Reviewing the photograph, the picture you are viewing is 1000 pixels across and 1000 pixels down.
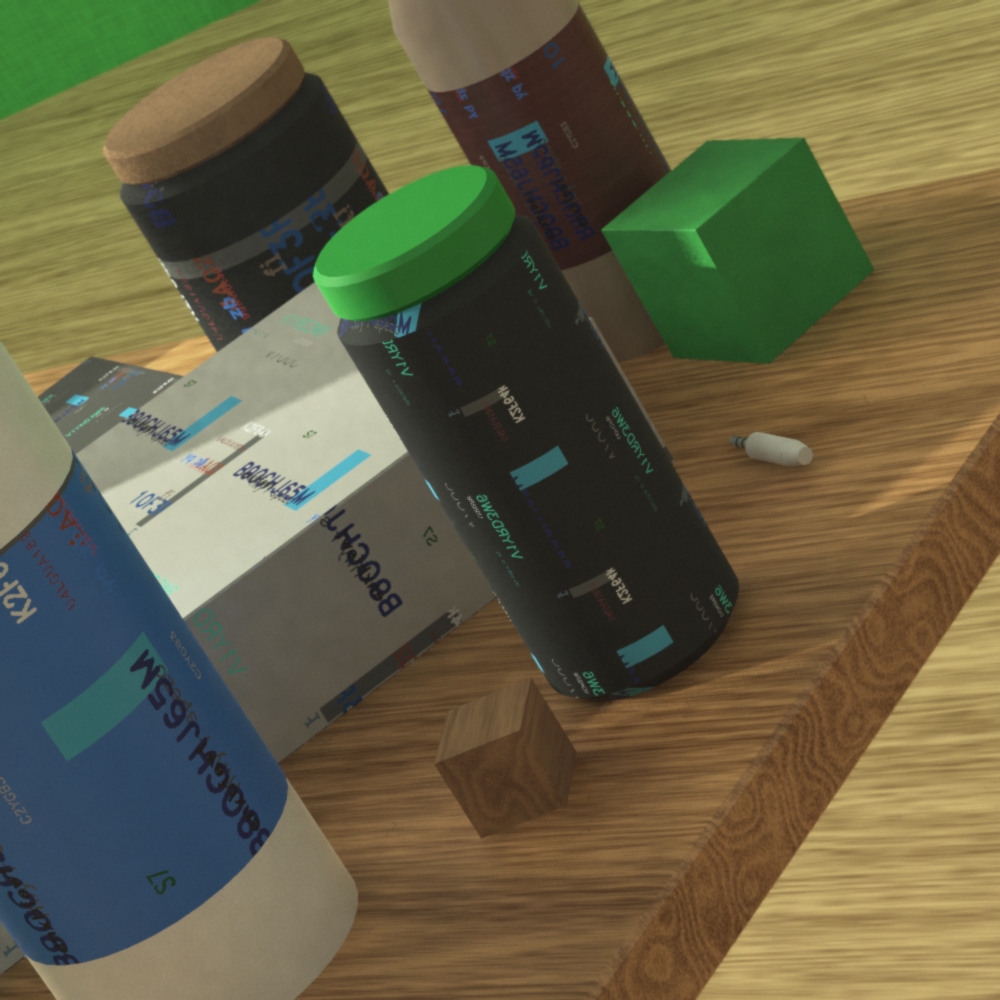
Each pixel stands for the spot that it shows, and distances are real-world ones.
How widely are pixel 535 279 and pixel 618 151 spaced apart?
0.242 m

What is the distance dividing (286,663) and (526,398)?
0.162m

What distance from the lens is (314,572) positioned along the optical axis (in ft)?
3.553

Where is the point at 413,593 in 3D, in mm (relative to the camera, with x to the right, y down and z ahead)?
(-27, 29, 1098)

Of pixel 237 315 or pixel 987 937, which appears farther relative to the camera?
pixel 987 937

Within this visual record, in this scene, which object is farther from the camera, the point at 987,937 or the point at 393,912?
the point at 987,937

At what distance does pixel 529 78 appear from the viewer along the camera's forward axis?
117.7cm

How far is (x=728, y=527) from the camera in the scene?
1.070 meters

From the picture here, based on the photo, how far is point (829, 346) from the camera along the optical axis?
3.759ft

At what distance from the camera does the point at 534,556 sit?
3.225ft

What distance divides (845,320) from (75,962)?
36.1 cm

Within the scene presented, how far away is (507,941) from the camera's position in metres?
0.926

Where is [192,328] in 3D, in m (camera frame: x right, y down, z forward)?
(-0.341, -0.190, 3.872)

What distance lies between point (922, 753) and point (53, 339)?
1984 mm

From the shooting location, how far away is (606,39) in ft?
13.112

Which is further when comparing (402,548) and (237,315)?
(237,315)

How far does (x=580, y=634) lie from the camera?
99.4cm
